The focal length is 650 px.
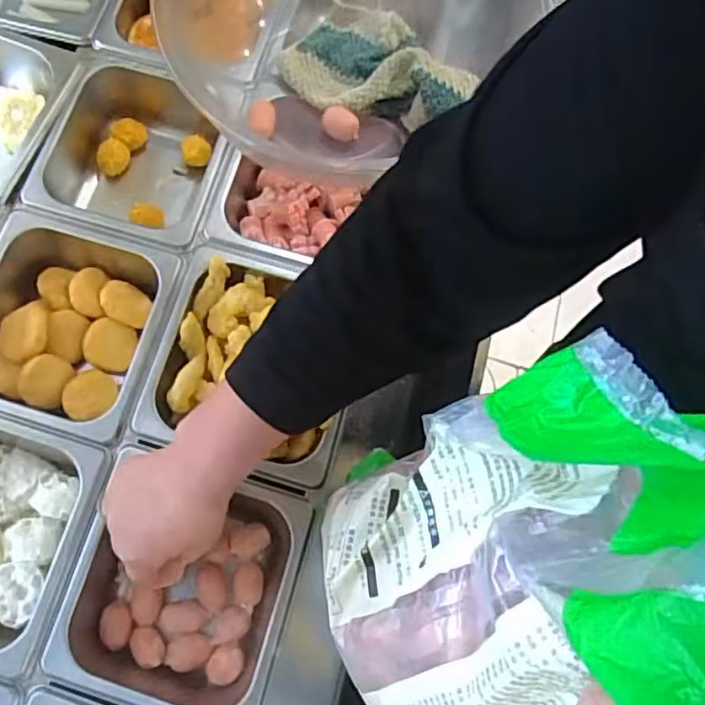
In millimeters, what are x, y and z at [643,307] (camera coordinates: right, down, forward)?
(115, -18, 285)

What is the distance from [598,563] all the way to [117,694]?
1.128 feet

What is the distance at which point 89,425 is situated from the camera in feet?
1.555

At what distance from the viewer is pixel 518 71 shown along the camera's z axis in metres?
0.307

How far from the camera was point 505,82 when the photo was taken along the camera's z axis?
31.1cm

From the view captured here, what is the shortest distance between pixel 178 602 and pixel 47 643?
0.352 feet

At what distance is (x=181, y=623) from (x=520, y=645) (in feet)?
0.977

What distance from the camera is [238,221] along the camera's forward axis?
0.606m

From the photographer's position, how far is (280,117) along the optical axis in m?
0.595

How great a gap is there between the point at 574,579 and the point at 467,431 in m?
0.078

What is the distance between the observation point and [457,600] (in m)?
0.334

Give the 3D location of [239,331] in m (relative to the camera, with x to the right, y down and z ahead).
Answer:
(-0.093, -0.017, 0.515)

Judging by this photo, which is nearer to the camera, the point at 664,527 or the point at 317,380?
the point at 664,527

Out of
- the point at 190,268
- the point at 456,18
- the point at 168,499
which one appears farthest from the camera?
the point at 456,18

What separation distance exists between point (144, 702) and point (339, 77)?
0.533 meters

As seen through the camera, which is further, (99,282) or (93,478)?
(99,282)

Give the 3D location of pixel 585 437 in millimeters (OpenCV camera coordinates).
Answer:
(83, 32, 255)

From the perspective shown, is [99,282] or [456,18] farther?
[456,18]

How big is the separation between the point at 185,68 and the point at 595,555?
20.35 inches

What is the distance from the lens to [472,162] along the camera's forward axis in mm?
322

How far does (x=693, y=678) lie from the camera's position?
0.672 ft

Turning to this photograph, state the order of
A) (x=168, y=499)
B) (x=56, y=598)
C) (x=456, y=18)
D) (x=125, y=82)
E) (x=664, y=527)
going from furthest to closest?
1. (x=456, y=18)
2. (x=125, y=82)
3. (x=56, y=598)
4. (x=168, y=499)
5. (x=664, y=527)

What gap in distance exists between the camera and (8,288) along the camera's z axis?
0.540 meters
